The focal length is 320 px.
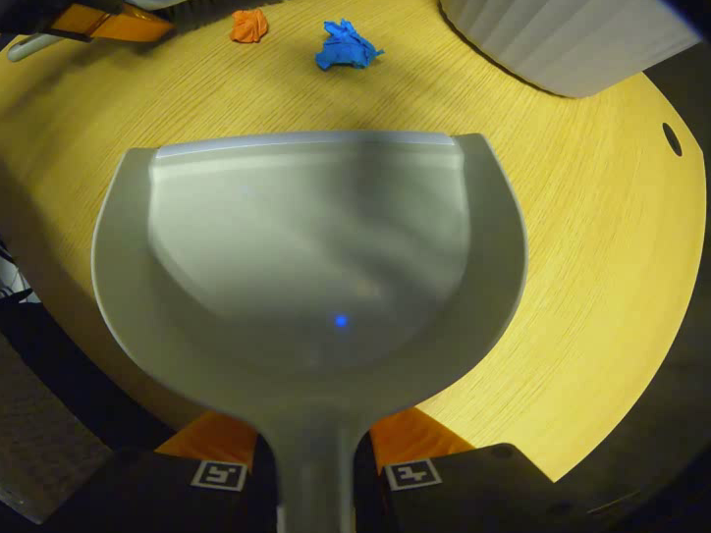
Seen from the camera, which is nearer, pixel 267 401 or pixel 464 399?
pixel 267 401

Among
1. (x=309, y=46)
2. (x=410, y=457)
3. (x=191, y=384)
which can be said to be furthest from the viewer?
(x=309, y=46)

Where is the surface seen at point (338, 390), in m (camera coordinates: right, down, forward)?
(-0.006, 0.061, 0.128)

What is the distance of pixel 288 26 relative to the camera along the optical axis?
18.6cm

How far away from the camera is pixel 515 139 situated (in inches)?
8.04

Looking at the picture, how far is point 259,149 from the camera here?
0.160 meters

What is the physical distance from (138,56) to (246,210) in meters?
0.223

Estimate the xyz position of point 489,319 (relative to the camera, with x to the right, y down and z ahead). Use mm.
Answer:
(60, 27, 130)

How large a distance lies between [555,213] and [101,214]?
29.8 cm

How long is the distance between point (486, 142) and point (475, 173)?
0.021 metres

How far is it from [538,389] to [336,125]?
0.272 meters

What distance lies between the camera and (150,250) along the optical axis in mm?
150

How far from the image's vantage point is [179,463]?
0.062 metres

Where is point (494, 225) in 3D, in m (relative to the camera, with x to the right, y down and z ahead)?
(0.073, -0.023, 0.152)

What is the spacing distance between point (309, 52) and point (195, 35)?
112 millimetres

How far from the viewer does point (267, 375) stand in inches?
5.42

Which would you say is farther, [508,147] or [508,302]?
[508,147]

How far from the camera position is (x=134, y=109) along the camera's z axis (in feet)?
0.569

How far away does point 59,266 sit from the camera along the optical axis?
168 millimetres

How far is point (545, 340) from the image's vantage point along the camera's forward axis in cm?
20.4

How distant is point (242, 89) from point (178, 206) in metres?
0.112

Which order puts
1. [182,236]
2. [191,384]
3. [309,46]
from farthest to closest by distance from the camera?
[309,46], [182,236], [191,384]
